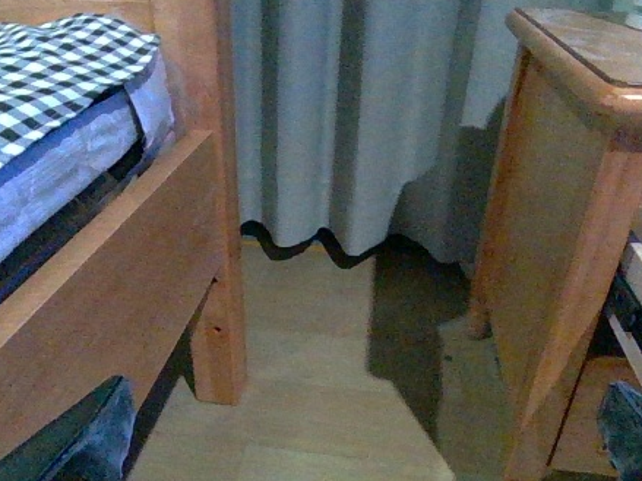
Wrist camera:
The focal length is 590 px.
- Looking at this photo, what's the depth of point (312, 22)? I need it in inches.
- 35.9 in
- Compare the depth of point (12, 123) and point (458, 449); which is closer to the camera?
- Point (12, 123)
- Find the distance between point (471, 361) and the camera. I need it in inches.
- 35.4 in
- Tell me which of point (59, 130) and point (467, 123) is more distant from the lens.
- Point (467, 123)
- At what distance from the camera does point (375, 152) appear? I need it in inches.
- 40.0 in
